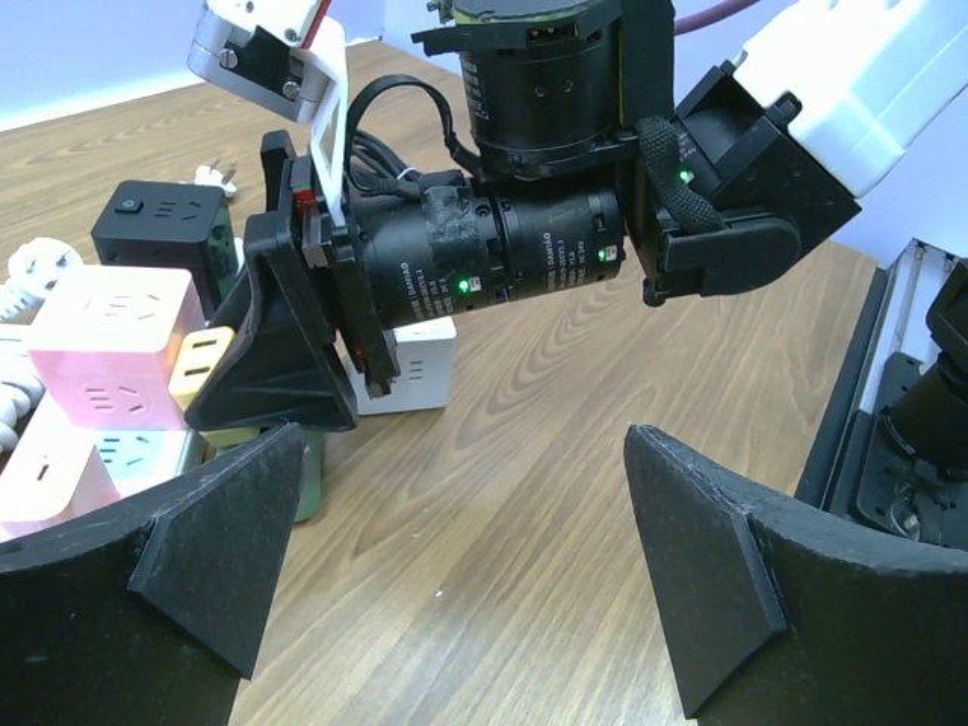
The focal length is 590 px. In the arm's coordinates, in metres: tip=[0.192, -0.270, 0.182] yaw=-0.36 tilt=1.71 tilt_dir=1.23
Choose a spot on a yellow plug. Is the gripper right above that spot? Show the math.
Yellow plug: pixel (203, 347)
Spot straight below the gripper: (421, 685)
Offset right in the image ≈ -0.118 m
Offset up in the image ≈ 0.115 m
Image right, in the arm's axes = (cos(yaw), sin(yaw)) = (cos(-0.36), sin(-0.36)) = (0.936, -0.352)
Image up, in the arm's axes = (-sin(yaw), cos(yaw)) = (0.352, 0.936)
Move = offset right × image right + offset up × image up = -0.118 × (0.936, -0.352) + 0.115 × (0.352, 0.936) = (-0.070, 0.149) m
New position = tip + move = (0.192, -0.270) + (-0.070, 0.149) = (0.122, -0.121) m
Length of the move = √((-0.070)² + 0.149²) = 0.165 m
Lined up (within 0.02 m)? 0.165 ≥ 0.02, so no
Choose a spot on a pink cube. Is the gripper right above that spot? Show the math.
Pink cube: pixel (102, 341)
Spot straight below the gripper: (421, 685)
Offset right in the image ≈ -0.156 m
Offset up in the image ≈ 0.103 m
Image right, in the arm's axes = (cos(yaw), sin(yaw)) = (cos(-0.36), sin(-0.36)) = (0.936, -0.352)
Image up, in the arm's axes = (-sin(yaw), cos(yaw)) = (0.352, 0.936)
Move = offset right × image right + offset up × image up = -0.156 × (0.936, -0.352) + 0.103 × (0.352, 0.936) = (-0.110, 0.151) m
New position = tip + move = (0.192, -0.270) + (-0.110, 0.151) = (0.082, -0.119) m
Length of the move = √((-0.110)² + 0.151²) = 0.187 m
Lined up (within 0.02 m)? 0.187 ≥ 0.02, so no
